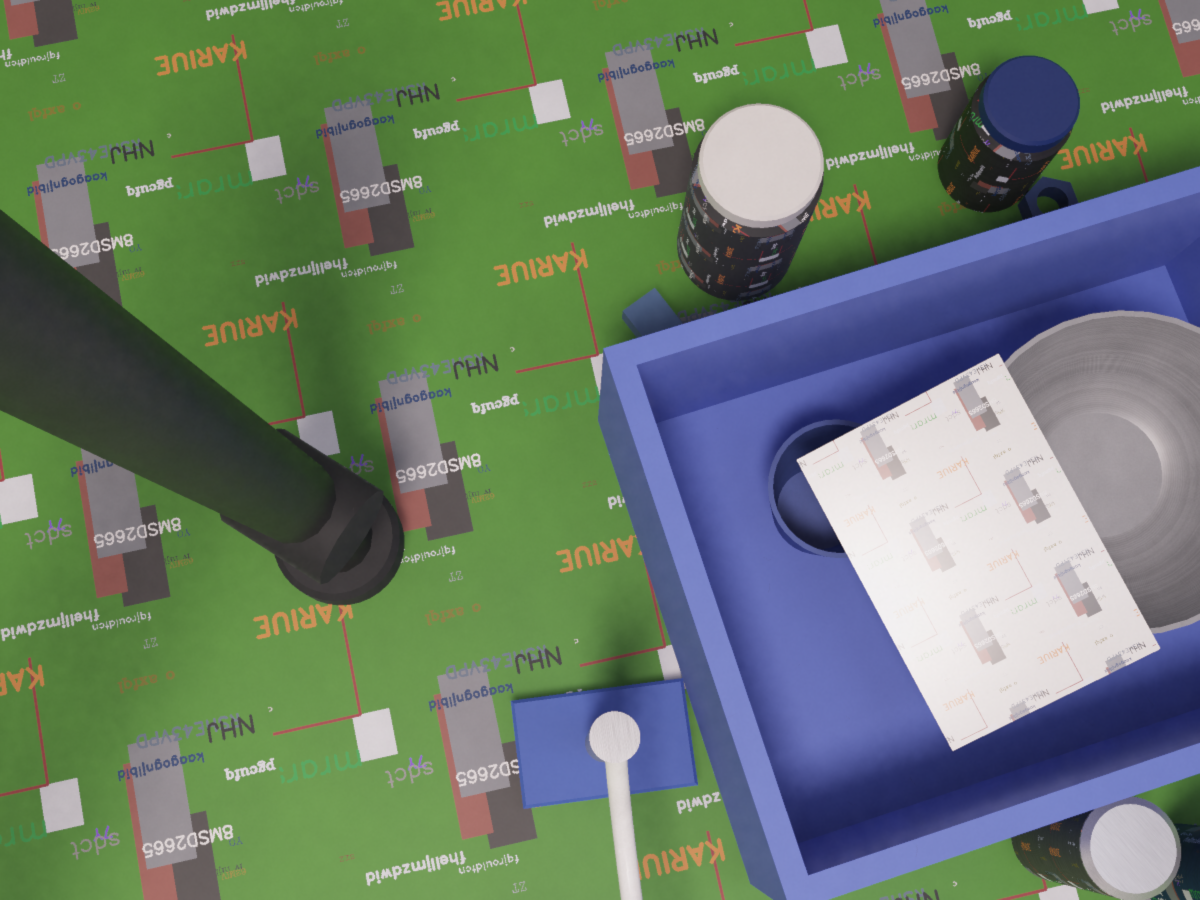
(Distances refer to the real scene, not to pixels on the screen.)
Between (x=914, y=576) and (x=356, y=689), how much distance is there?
34.8 cm

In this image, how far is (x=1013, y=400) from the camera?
0.796 metres

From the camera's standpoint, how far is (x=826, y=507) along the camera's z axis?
810 mm

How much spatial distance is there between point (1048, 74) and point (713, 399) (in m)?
0.278

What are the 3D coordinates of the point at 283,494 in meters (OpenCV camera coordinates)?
(-0.140, 0.020, 0.659)

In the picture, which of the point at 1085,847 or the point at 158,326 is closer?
the point at 1085,847

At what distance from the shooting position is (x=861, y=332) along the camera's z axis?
2.902 feet

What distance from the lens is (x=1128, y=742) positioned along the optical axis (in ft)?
2.823

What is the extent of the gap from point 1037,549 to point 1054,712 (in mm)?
173

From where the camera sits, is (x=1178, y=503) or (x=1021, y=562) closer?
(x=1021, y=562)

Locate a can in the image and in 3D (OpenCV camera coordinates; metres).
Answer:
(1106, 850), at (0.263, 0.208, 0.776)

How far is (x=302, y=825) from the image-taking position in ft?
2.954

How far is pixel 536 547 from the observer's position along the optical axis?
3.075ft

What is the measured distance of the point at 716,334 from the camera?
0.791 metres

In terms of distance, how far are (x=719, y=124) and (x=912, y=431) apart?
0.204 m

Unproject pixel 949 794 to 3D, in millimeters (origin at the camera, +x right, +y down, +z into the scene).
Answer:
(210, 207, 896)

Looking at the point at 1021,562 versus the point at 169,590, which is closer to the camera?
the point at 1021,562

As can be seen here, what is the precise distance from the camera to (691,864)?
0.900 meters
